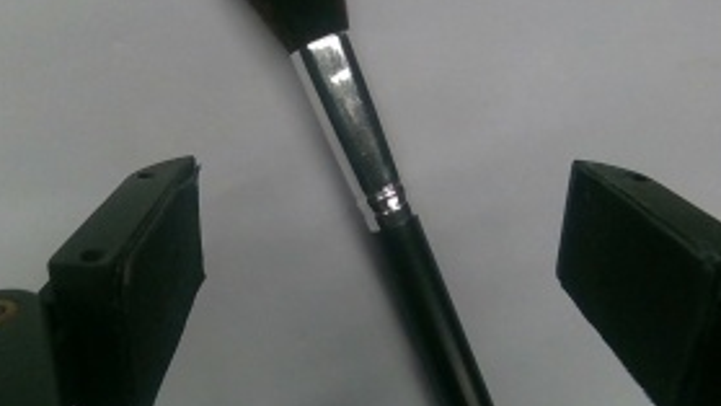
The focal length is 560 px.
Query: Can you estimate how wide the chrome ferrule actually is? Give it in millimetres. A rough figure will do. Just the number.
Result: 12
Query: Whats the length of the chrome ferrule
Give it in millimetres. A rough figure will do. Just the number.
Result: 46
